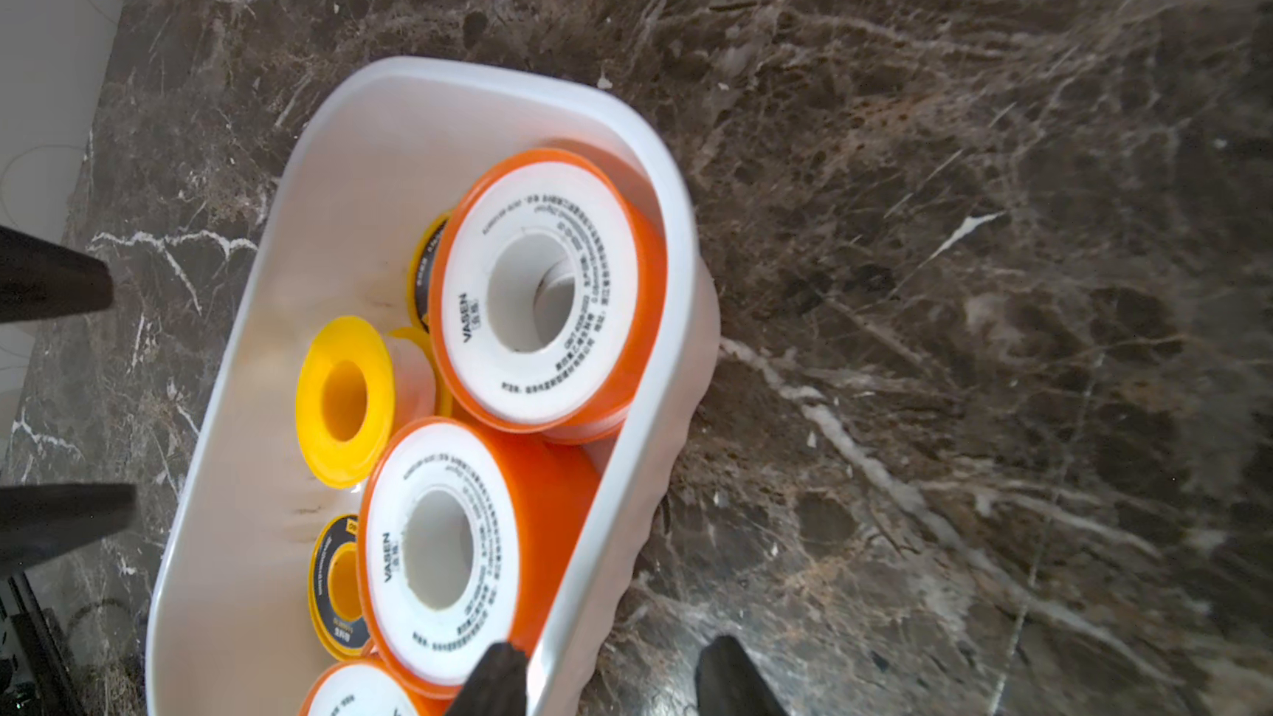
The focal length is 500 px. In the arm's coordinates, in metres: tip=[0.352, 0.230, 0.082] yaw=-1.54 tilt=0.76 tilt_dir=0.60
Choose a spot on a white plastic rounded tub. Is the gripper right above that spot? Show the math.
White plastic rounded tub: at (418, 124)
Where the gripper would land: (715, 586)
Offset right in the picture ≈ -0.084 m
Offset up in the picture ≈ 0.142 m
Picture right, in the arm's axes = (cos(yaw), sin(yaw)) = (cos(-1.54), sin(-1.54)) = (0.031, -1.000)
Picture up, in the arm's axes = (-sin(yaw), cos(yaw)) = (1.000, 0.031)
Move = offset right · picture right + offset up · picture up = -0.084 · (0.031, -1.000) + 0.142 · (1.000, 0.031) = (0.139, 0.088) m
Target = tip + move = (0.352, 0.230) + (0.139, 0.088) = (0.491, 0.318) m
Length of the move = √(0.139² + 0.088²) = 0.165 m
Lined up (within 0.02 m)? 0.165 ≥ 0.02, so no
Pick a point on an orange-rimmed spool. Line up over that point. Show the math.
Orange-rimmed spool: at (477, 500)
Where the gripper would land: (715, 586)
Offset right in the picture ≈ -0.051 m
Offset up in the picture ≈ 0.026 m
Picture right, in the arm's axes = (cos(yaw), sin(yaw)) = (cos(-1.54), sin(-1.54)) = (0.031, -1.000)
Picture up, in the arm's axes = (-sin(yaw), cos(yaw)) = (1.000, 0.031)
Move = offset right · picture right + offset up · picture up = -0.051 · (0.031, -1.000) + 0.026 · (1.000, 0.031) = (0.024, 0.052) m
Target = tip + move = (0.352, 0.230) + (0.024, 0.052) = (0.376, 0.282) m
Length of the move = √(0.024² + 0.052²) = 0.057 m
Lined up before moving (within 0.02 m)? 0.057 ≥ 0.02, so no
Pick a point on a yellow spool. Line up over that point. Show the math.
Yellow spool: at (364, 376)
Where the gripper would land: (715, 586)
Offset right in the picture ≈ -0.110 m
Offset up in the picture ≈ 0.062 m
Picture right, in the arm's axes = (cos(yaw), sin(yaw)) = (cos(-1.54), sin(-1.54)) = (0.031, -1.000)
Picture up, in the arm's axes = (-sin(yaw), cos(yaw)) = (1.000, 0.031)
Move = offset right · picture right + offset up · picture up = -0.110 · (0.031, -1.000) + 0.062 · (1.000, 0.031) = (0.059, 0.112) m
Target = tip + move = (0.352, 0.230) + (0.059, 0.112) = (0.411, 0.342) m
Length of the move = √(0.059² + 0.112²) = 0.127 m
Lined up before moving (within 0.02 m)? 0.127 ≥ 0.02, so no
